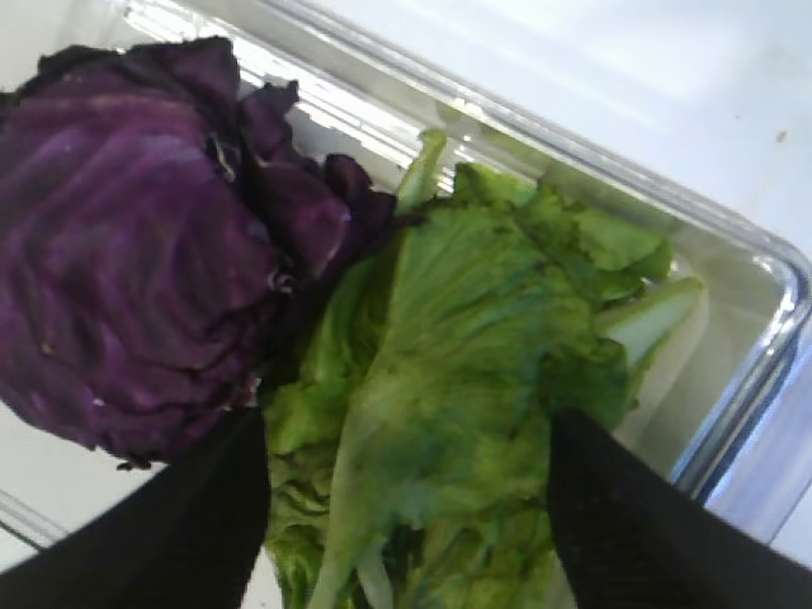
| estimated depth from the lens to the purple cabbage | 13.6 cm |
